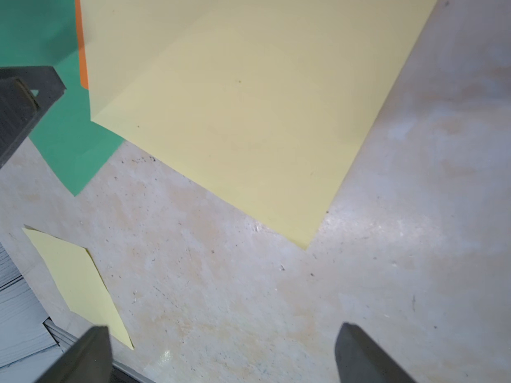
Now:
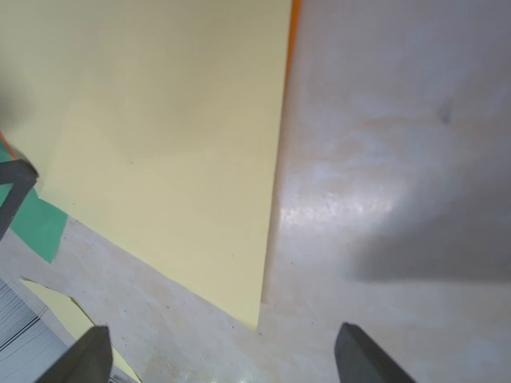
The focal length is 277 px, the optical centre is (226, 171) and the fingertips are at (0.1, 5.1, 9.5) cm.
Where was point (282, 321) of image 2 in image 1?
[343, 259]
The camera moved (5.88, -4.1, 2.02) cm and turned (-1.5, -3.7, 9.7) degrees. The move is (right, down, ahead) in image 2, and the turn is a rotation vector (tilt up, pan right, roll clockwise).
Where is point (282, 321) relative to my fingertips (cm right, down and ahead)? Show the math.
In image 1: (343, 259)
Lens distortion: small
Without the rotation = (343, 259) rotated by (1.5, 3.7, -9.7) degrees = (377, 231)
Shift in x = 377 − 282 = 95 px
Pixels from centre = 377 − 226 = 151 px
Depth = (focal length × move right − pixels from centre × move ahead) / shift = (277 × 5.88 − 151 × 2.02) / 95 = (1628.76 − 305.02) / 95 = 1323.74 / 95 = 13.9 cm
Right of the camera ≈ 2.9 cm
Down from the camera ≈ 7.0 cm
Offset = (right, down, depth) − fingertips = (2.9, 7.0, 13.9) − (0.1, 5.1, 9.5) = (2.8, 1.9, 4.4) cm
Between the fingers? no
